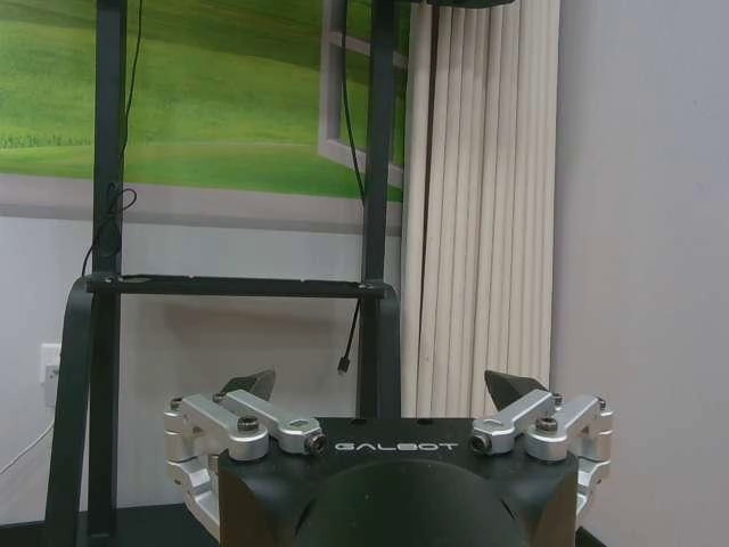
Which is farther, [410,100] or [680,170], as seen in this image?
[410,100]

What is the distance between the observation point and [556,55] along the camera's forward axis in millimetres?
1024

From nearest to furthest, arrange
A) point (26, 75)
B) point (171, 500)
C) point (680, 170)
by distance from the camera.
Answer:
point (680, 170)
point (26, 75)
point (171, 500)

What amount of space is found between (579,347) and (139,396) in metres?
0.982

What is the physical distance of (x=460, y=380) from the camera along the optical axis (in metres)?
1.001

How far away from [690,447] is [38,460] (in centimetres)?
124.8

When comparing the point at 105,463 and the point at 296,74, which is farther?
the point at 296,74

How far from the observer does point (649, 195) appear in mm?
847

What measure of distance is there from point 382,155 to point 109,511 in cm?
87.7

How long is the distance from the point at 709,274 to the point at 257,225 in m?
0.864

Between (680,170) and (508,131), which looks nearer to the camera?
(680,170)

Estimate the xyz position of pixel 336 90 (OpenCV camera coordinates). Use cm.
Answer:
(-5.4, -43.8, 103.6)

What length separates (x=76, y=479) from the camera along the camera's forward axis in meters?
0.673

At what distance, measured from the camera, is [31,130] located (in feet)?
2.876

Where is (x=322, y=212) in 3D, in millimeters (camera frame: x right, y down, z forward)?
(-86, -154, 1045)

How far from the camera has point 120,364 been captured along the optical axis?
37.39 inches

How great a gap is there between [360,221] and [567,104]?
1.851ft

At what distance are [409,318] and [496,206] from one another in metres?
0.319

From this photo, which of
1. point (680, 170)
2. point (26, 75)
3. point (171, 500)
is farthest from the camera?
point (171, 500)

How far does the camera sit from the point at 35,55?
871 mm

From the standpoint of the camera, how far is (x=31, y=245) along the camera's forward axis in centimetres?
88.8

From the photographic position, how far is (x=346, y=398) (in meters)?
1.091

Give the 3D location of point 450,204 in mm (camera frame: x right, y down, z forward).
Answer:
(198, -161, 976)
